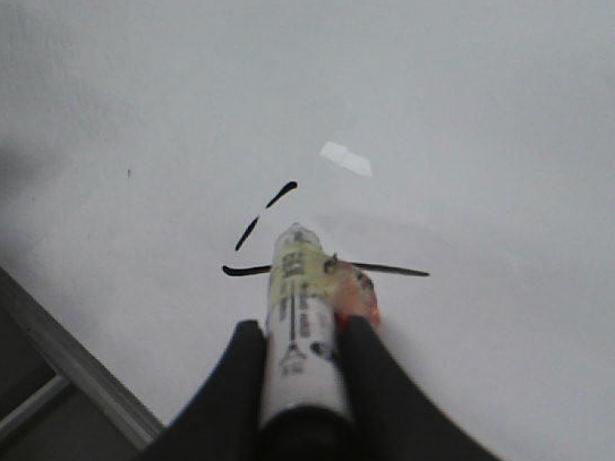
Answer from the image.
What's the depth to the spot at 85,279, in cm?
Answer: around 31.9 centimeters
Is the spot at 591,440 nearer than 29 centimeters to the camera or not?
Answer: yes
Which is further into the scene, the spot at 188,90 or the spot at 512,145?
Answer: the spot at 188,90
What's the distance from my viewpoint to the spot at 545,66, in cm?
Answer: around 17.0 centimeters
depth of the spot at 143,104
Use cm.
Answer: around 29.0 centimeters
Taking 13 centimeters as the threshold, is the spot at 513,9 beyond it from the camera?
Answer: yes
